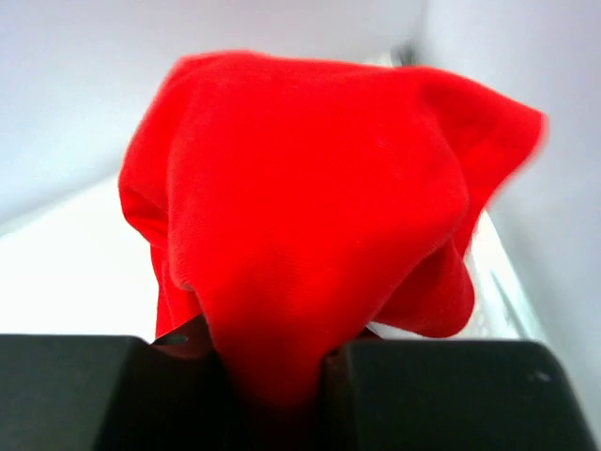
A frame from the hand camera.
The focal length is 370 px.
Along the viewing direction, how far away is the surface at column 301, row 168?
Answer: approx. 3.3 in
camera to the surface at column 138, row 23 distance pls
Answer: approx. 11.6 in
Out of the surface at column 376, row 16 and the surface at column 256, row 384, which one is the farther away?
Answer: the surface at column 376, row 16
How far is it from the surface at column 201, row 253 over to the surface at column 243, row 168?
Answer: approx. 0.8 in
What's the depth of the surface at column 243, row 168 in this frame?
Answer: approx. 3.3 in
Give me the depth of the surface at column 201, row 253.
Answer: approx. 3.1 in
